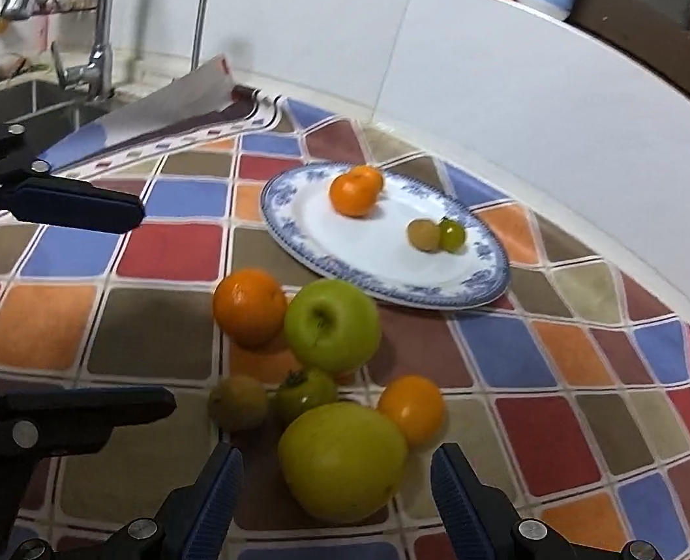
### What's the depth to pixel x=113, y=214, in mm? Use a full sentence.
Pixel x=113, y=214 is at a depth of 136 millimetres.

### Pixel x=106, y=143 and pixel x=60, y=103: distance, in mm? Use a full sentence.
Pixel x=106, y=143 and pixel x=60, y=103 are 325 millimetres apart.

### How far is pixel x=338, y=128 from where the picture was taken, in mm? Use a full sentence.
The distance from the camera to pixel x=338, y=128 is 463 millimetres.

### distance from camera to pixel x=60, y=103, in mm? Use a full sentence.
The distance from the camera to pixel x=60, y=103 is 554 millimetres.

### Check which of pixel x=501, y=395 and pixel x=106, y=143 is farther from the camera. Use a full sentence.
Looking at pixel x=501, y=395 and pixel x=106, y=143, the one further back is pixel x=106, y=143.

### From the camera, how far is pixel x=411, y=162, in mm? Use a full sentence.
The depth of pixel x=411, y=162 is 434 millimetres.

